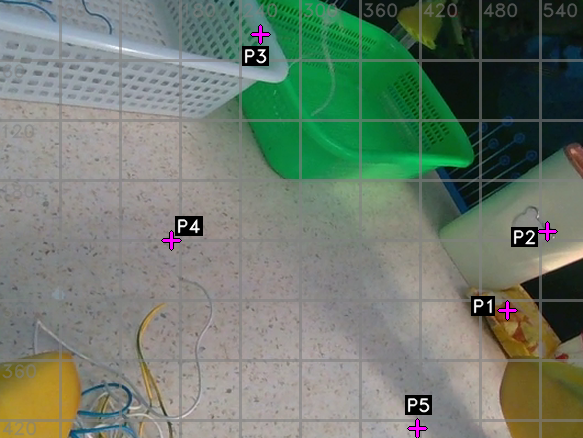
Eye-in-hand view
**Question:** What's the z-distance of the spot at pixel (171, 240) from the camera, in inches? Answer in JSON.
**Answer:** {"answer_in": 14.0}

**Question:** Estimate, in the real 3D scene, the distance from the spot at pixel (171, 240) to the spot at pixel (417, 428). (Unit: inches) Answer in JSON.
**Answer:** {"answer_in": 11.5}

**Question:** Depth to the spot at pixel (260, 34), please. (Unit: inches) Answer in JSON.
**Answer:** {"answer_in": 16.6}

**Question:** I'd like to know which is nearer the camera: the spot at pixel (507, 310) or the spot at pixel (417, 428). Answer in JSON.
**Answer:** {"answer": "spot at pixel (417, 428)"}

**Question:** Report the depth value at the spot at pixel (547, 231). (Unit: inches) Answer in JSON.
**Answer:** {"answer_in": 21.2}

